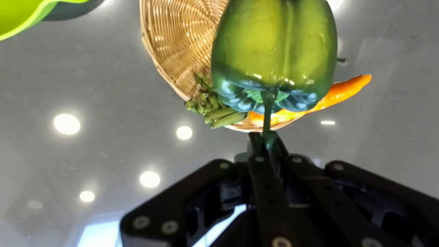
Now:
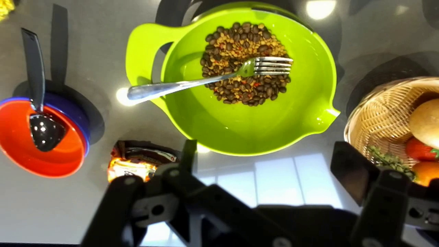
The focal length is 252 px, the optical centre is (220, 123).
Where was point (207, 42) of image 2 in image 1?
out of view
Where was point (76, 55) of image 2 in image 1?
out of view
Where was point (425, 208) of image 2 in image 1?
on the gripper
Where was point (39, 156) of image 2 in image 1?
out of view
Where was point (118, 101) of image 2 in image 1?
out of view
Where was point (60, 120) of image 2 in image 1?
out of view
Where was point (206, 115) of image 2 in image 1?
out of view
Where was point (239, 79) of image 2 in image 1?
out of view
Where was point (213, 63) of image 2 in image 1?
out of view
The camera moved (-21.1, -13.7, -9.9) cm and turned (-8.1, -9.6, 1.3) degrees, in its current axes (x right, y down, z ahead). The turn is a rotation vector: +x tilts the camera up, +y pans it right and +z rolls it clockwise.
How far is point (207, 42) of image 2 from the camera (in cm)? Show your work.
Same point in image 1: out of view, so can't triangulate
Depth by eye ≈ 32.2 cm
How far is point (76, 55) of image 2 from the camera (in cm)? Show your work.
Same point in image 1: out of view, so can't triangulate
Depth by eye ≈ 35.3 cm
